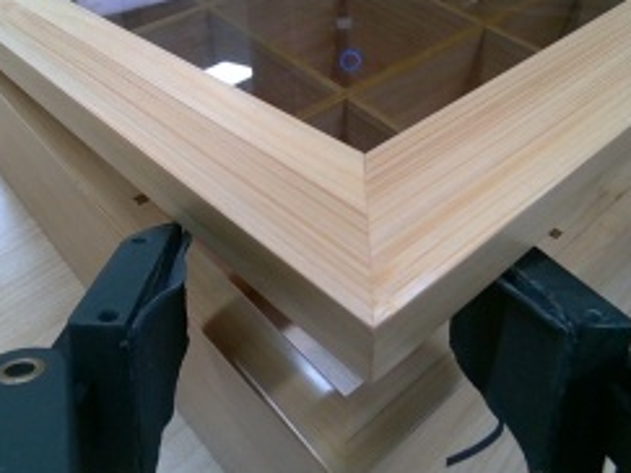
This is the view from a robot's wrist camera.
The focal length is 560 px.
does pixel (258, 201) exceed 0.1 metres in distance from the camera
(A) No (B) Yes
(A) No
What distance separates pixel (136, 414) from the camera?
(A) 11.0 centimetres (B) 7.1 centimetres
(B) 7.1 centimetres
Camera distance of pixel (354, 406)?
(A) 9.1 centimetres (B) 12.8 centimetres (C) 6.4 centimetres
(A) 9.1 centimetres
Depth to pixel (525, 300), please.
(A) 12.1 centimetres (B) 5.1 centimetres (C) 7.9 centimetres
(C) 7.9 centimetres
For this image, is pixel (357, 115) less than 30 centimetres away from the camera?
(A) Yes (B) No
(A) Yes
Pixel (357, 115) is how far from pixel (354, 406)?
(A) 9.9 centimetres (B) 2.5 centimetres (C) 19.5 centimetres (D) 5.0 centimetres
(A) 9.9 centimetres
